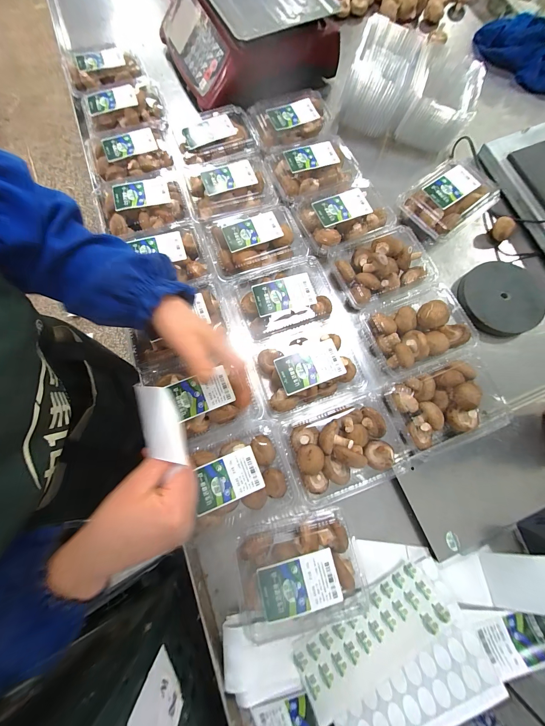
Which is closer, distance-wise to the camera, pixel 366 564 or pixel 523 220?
pixel 366 564

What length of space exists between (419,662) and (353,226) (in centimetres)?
65.8

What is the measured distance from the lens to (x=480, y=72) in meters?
0.538

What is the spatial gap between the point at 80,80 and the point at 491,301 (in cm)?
99.5

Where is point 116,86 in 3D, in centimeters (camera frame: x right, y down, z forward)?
(-34.6, -61.5, 54.5)

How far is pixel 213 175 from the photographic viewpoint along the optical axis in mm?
497

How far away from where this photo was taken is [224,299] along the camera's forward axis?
18.84 inches

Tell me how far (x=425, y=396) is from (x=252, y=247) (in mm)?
380

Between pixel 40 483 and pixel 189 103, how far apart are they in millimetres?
830

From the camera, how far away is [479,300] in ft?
1.711

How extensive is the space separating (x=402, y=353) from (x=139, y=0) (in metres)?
1.331

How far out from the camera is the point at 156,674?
0.294 meters

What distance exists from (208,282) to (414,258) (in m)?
0.383

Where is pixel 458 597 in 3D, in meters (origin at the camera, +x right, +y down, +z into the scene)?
(0.254, 0.320, 0.400)

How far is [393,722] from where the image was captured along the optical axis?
35.9 cm

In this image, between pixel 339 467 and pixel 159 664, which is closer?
pixel 159 664

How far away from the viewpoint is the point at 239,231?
18.68 inches

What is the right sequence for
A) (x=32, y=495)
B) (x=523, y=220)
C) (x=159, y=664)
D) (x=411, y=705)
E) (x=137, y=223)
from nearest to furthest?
(x=32, y=495), (x=159, y=664), (x=411, y=705), (x=137, y=223), (x=523, y=220)

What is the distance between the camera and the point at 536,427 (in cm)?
47.0

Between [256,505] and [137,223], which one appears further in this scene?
[137,223]

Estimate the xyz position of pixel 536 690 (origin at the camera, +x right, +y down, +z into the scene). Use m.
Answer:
(0.476, 0.588, 0.541)

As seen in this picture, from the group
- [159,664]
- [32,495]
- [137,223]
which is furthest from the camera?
[137,223]

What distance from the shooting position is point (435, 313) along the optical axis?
464mm
